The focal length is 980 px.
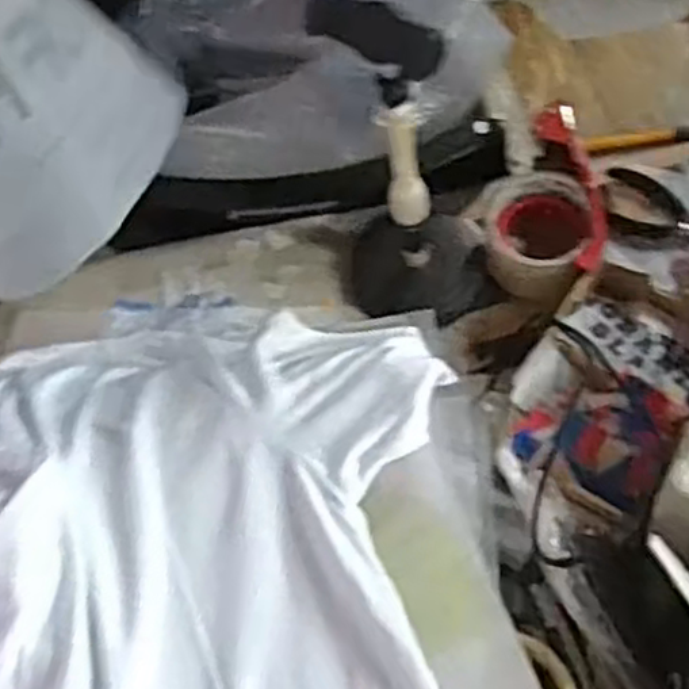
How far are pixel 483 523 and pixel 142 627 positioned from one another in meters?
0.276

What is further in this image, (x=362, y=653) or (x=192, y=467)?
(x=192, y=467)

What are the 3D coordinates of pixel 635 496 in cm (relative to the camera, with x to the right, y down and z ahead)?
(19.9, 10.2, 67.4)

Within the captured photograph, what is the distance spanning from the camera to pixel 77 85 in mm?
573

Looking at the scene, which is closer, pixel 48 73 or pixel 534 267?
pixel 48 73

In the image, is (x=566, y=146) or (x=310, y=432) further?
(x=566, y=146)

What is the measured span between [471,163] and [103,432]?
446 millimetres

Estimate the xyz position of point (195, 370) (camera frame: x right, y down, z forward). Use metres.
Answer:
(-0.080, 0.012, 0.536)

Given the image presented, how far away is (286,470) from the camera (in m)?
0.482

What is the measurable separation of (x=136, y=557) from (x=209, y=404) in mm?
86

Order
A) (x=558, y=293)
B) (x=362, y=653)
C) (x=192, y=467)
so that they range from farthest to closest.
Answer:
(x=558, y=293) > (x=192, y=467) > (x=362, y=653)

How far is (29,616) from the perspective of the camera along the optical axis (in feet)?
1.419

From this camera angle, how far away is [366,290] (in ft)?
2.582

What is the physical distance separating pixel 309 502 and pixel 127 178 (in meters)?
0.256

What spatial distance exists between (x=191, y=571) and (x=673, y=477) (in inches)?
11.73

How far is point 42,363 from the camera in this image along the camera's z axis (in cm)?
61.1

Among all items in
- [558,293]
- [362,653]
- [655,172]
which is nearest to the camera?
[362,653]

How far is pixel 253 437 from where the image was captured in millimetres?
495

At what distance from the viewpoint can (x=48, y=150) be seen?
550 mm

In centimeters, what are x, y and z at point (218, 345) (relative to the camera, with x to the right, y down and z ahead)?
(-7.2, -0.1, 56.9)

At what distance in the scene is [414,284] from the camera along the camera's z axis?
0.784 metres

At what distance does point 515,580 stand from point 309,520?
0.245m

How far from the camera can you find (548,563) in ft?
2.037
